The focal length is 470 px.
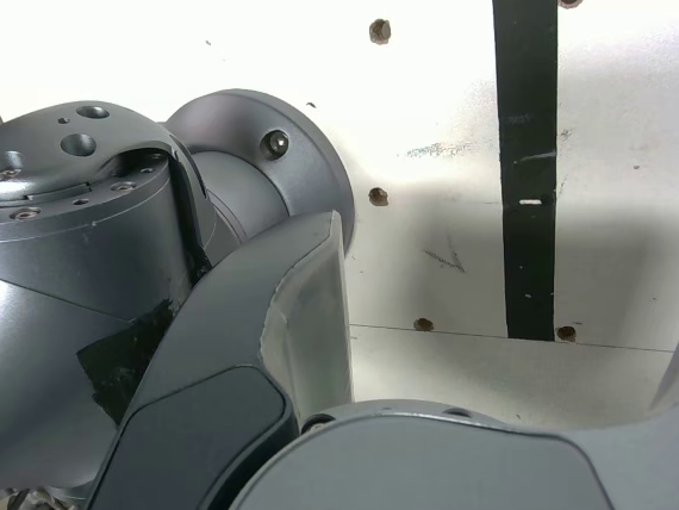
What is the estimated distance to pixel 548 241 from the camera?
0.19 meters

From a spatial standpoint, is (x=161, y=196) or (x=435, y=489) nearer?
(x=435, y=489)

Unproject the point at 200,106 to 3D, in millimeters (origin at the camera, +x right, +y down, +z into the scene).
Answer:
(-61, -65, 203)

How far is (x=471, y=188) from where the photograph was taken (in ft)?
0.62

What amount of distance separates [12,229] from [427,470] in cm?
9.7

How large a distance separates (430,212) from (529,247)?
0.04 metres

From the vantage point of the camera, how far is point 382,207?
208mm

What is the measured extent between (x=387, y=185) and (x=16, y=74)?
211mm

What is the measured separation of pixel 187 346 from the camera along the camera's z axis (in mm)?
80

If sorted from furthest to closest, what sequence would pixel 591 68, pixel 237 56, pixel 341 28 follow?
pixel 237 56
pixel 341 28
pixel 591 68

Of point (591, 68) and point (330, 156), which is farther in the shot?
point (330, 156)

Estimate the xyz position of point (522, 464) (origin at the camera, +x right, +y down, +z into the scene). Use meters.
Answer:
(0.021, 0.024, 0.053)

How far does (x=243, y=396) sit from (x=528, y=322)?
17.2 centimetres

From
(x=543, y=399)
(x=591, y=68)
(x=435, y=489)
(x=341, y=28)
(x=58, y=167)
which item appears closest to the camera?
(x=435, y=489)

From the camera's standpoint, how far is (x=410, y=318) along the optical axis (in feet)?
0.76

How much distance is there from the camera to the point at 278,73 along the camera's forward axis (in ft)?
0.64

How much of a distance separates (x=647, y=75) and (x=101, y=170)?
0.17 metres

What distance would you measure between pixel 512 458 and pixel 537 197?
14.7 centimetres

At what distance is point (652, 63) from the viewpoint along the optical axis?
14.9 cm

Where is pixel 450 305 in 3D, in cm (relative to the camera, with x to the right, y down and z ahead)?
(5.3, 2.4, 22.0)

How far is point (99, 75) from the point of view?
0.23 metres

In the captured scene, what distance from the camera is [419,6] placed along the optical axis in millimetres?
165

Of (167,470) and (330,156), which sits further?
(330,156)
